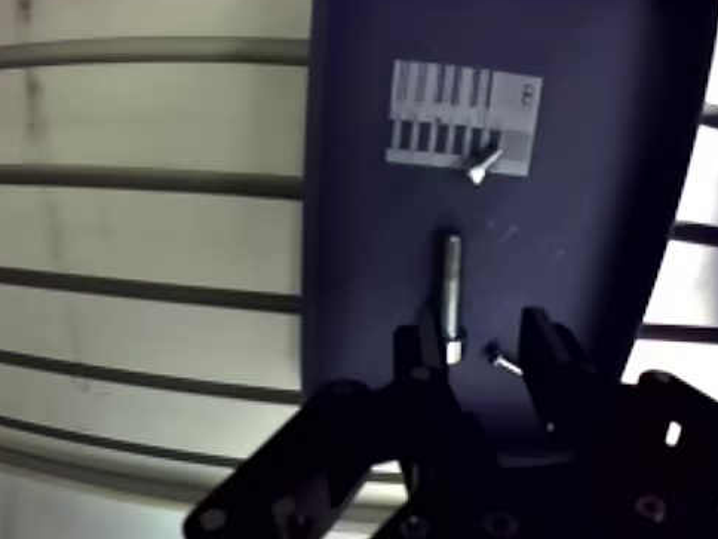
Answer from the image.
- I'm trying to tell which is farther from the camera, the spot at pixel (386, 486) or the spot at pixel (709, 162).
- The spot at pixel (386, 486)
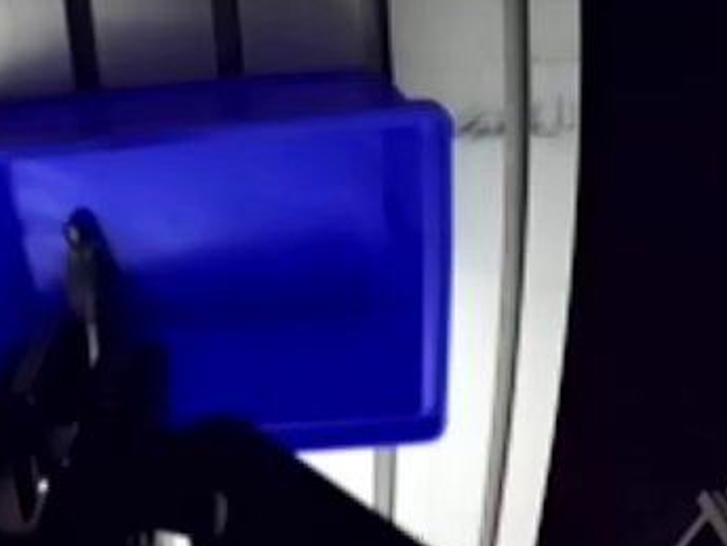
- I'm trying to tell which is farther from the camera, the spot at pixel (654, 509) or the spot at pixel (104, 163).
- The spot at pixel (654, 509)
